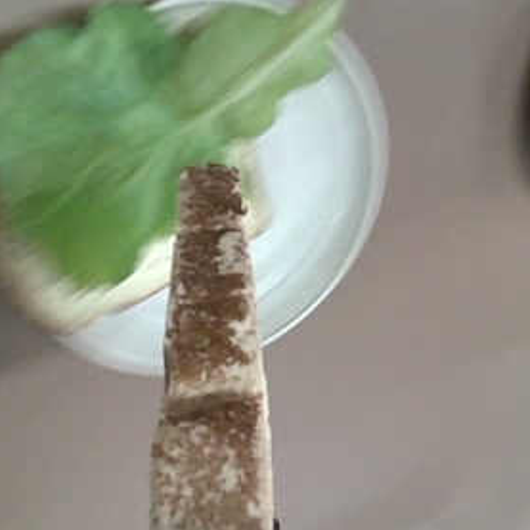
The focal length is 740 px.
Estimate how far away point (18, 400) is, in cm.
39.6
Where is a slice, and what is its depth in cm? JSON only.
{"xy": [209, 391], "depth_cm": 12.4}
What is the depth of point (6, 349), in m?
0.380
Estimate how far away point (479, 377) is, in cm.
58.6
